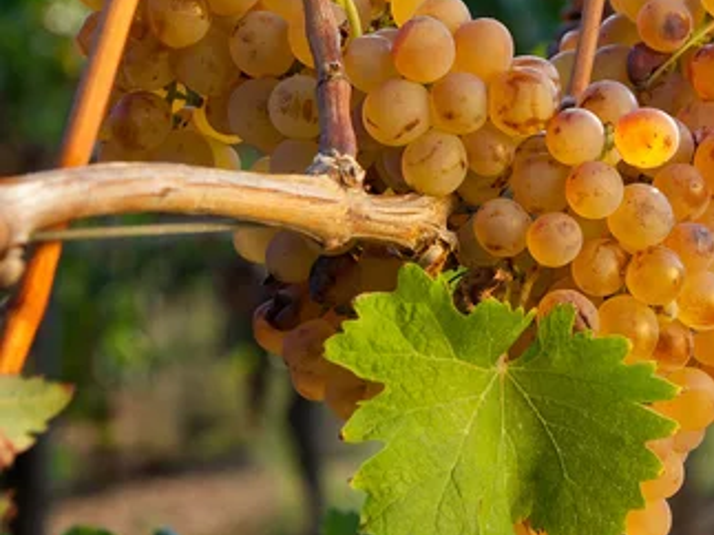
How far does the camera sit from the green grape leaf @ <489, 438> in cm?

~52.7 cm

